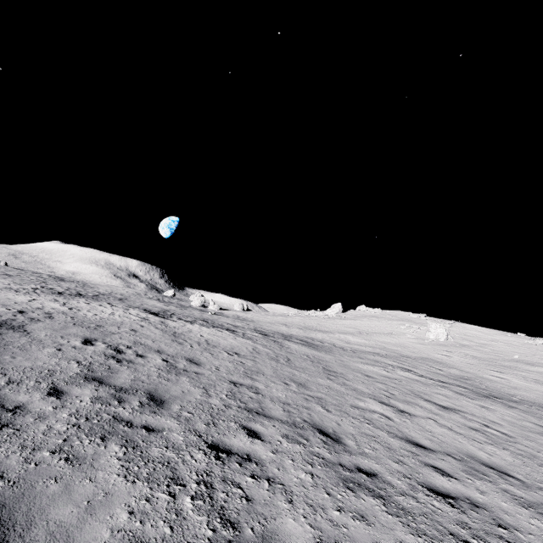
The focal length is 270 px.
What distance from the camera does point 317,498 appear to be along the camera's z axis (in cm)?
409

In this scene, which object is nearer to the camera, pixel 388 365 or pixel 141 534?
pixel 141 534

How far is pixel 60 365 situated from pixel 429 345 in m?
37.8

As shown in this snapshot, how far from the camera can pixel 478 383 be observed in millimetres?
18344

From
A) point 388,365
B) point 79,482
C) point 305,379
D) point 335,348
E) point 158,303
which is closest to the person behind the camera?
point 79,482

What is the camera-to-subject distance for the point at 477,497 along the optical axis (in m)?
5.11

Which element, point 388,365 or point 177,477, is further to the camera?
point 388,365

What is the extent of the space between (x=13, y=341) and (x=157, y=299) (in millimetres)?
49291

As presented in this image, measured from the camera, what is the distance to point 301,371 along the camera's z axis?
41.8 feet

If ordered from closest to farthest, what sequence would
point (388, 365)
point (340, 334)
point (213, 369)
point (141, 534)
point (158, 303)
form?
point (141, 534)
point (213, 369)
point (388, 365)
point (340, 334)
point (158, 303)

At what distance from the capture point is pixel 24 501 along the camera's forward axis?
9.60ft

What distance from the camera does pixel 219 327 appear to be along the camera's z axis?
24.1 metres

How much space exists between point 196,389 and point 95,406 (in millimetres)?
2693

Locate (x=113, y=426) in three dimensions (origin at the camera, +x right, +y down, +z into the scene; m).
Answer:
(-2.81, 2.75, 4.82)

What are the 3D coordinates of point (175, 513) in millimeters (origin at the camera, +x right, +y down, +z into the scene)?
(-1145, 2880, 3229)

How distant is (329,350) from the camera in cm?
2173

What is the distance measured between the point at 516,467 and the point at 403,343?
3034cm

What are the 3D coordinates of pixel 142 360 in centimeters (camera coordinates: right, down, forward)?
(-438, 302, 924)

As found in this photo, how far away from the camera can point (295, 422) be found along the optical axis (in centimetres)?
675

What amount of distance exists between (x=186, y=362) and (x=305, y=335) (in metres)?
23.5

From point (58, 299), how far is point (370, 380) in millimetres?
22165

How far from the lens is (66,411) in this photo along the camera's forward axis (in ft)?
16.2

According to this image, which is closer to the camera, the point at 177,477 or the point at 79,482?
the point at 79,482
